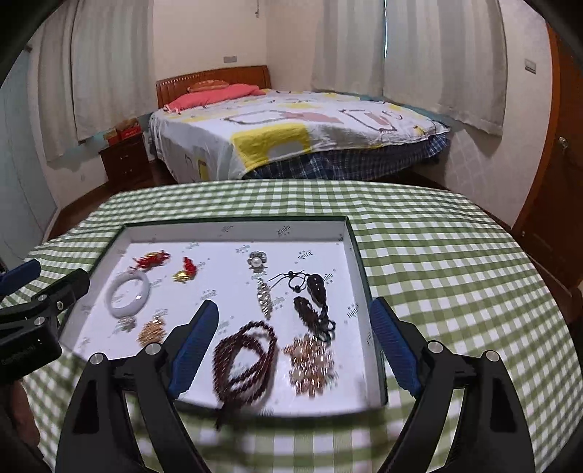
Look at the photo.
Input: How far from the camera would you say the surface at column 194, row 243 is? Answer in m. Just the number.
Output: 0.285
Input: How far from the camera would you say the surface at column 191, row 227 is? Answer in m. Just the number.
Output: 0.276
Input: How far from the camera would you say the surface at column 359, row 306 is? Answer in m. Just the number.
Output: 0.197
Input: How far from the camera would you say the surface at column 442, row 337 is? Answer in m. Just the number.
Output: 0.172
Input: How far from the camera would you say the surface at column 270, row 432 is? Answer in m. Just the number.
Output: 0.123
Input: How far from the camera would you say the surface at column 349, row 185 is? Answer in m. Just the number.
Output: 0.443
